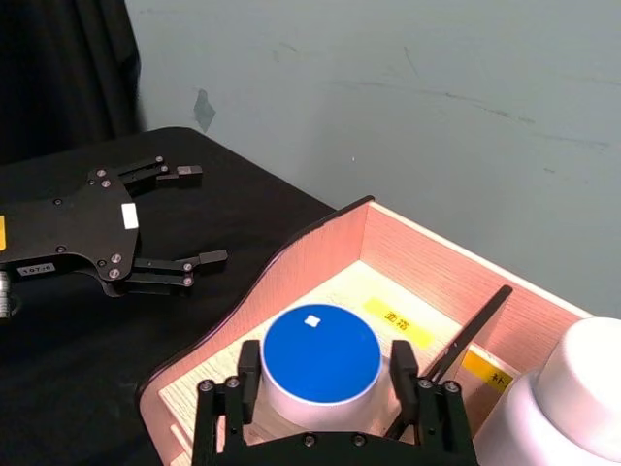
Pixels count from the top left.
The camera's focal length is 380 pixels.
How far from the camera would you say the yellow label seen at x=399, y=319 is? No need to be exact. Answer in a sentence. Relative to the camera, the yellow label seen at x=399, y=319 sits at a depth of 26 cm.
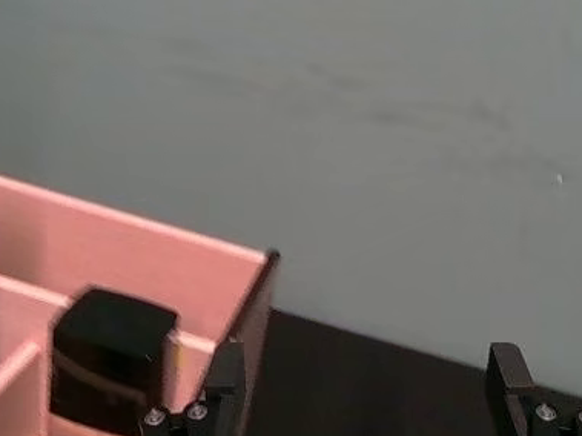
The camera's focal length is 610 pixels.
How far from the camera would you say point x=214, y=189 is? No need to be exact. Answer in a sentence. Relative to the camera, point x=214, y=189 sits at a depth of 45 cm.
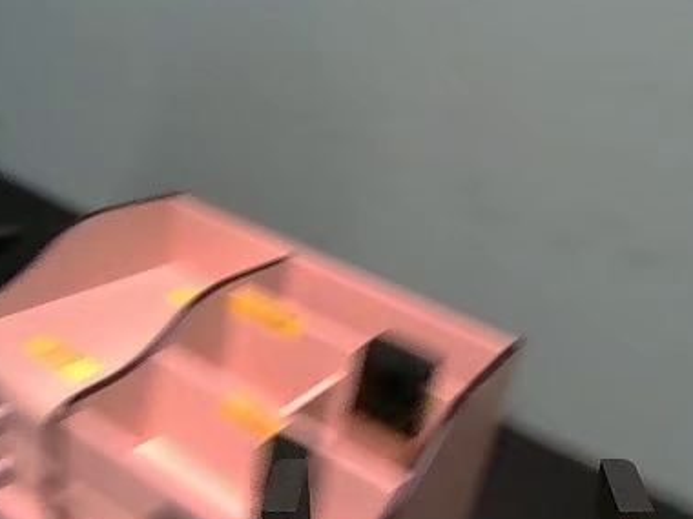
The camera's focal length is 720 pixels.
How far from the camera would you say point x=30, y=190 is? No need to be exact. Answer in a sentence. Relative to the camera, point x=30, y=190 sits at a depth of 85 cm.
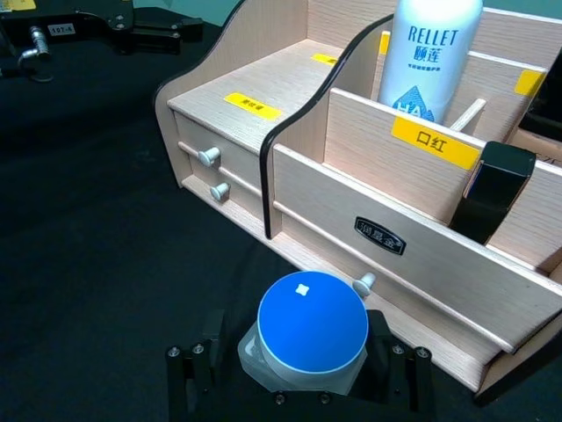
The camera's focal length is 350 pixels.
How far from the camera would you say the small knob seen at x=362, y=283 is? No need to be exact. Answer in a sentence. Relative to the camera, the small knob seen at x=362, y=283 sits at a depth of 21 cm.
